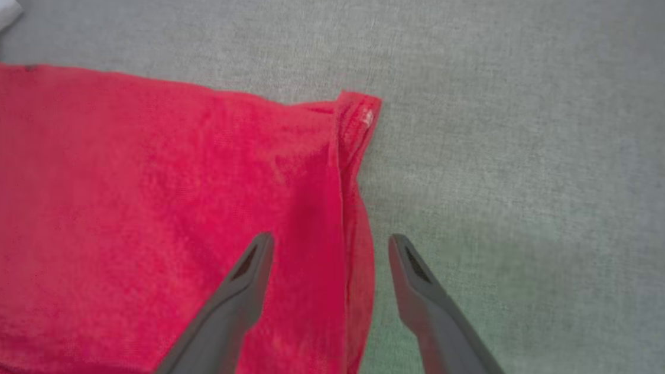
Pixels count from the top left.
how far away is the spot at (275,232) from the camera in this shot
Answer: about 13.9 centimeters
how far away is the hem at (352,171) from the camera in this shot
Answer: about 14.1 centimeters
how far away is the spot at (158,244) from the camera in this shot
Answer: about 14.3 centimeters
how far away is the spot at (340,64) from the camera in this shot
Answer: about 16.3 centimeters
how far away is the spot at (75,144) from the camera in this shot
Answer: about 15.9 centimeters
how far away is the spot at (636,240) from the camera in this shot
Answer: about 13.4 centimeters
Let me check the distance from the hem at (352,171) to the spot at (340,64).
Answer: about 6.6 centimeters
